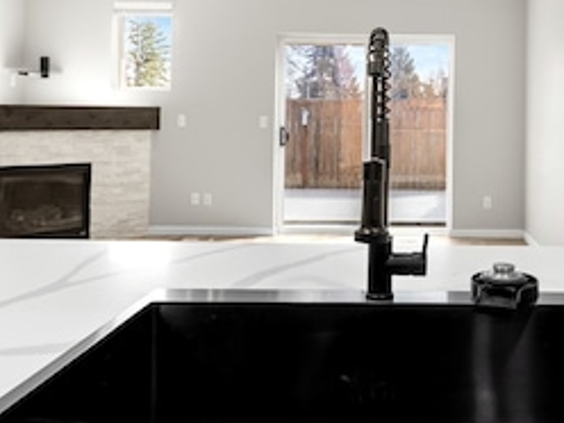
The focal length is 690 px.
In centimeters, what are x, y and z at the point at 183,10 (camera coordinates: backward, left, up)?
(-682, 94, 199)

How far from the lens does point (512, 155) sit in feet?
21.0

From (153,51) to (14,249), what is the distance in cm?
575

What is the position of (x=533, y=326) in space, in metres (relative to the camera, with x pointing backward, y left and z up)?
(-1.01, -0.38, -0.17)

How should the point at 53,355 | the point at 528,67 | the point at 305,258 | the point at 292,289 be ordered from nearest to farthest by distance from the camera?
the point at 53,355, the point at 292,289, the point at 305,258, the point at 528,67

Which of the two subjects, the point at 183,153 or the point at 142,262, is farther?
the point at 183,153

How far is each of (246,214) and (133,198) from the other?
105 cm

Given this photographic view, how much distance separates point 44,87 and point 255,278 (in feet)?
21.6

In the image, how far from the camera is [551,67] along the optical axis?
497 cm

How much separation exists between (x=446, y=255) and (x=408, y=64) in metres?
5.47

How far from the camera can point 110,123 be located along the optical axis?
666cm

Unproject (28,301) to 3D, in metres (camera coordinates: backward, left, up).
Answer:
(-1.17, 0.37, -0.12)

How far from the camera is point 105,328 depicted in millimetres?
1002

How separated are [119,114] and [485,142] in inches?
136

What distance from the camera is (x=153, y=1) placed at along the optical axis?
6.89 meters

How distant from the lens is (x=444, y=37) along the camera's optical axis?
638 cm

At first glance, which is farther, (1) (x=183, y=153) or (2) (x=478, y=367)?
(1) (x=183, y=153)

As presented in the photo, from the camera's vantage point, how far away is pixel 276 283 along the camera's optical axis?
1.23m

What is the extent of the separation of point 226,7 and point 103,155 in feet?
5.87

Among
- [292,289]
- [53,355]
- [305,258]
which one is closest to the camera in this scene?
[53,355]

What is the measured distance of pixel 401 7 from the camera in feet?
21.0

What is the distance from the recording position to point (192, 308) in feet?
3.65

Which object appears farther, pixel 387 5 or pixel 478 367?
pixel 387 5
